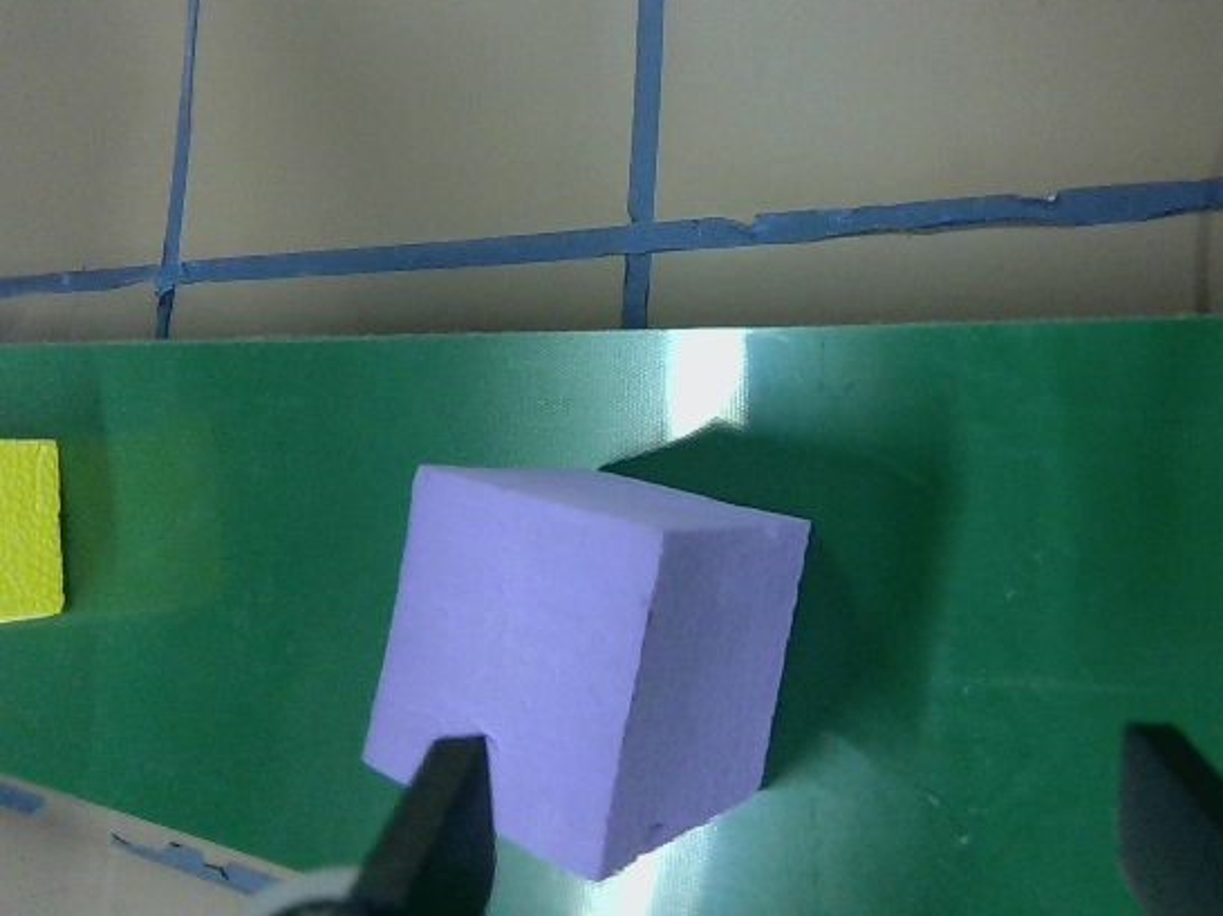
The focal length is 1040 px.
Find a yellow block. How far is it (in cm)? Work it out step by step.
Pixel: (32, 574)
Edges: (31, 440), (31, 617)
Size in the image = 617 - 440 = 177 px
Real size ≈ 5.8 cm
Distance = focal length × real size / size in the image = 1040 × 5.8 / 177 = 34.1 cm
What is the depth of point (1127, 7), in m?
0.27
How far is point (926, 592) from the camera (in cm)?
21.1
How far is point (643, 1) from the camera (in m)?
0.34
